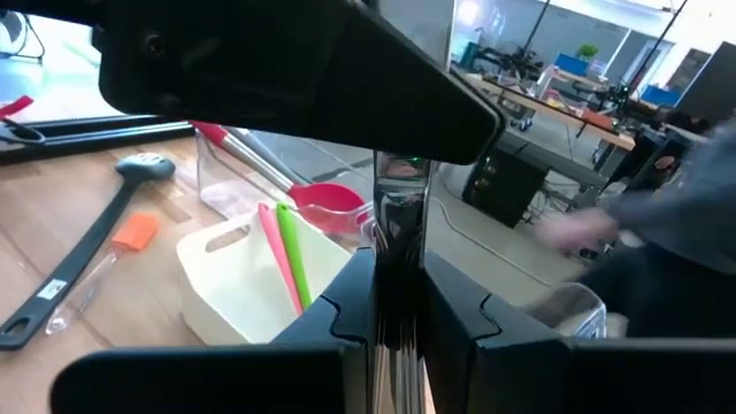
Q1. What is the depth value of the surface at <511, 186>? Roughly is fine.
A1. approx. 2.7 metres

Q2. How far is the shiny metal handle near <400, 247> from where the picture was taken? Roughly is fine.
A2. approx. 0.1 metres

Q3. What's the z-distance of the slim shiny metal utensil near <400, 219> from the camera? Roughly is fine.
A3. approx. 0.1 metres

Q4. How far off is the white dish near <253, 286> from whoever took this picture? Roughly is fine.
A4. approx. 0.4 metres

Q5. Distance of the surface at <500, 87> from the lens? Roughly is fine.
A5. approx. 2.7 metres

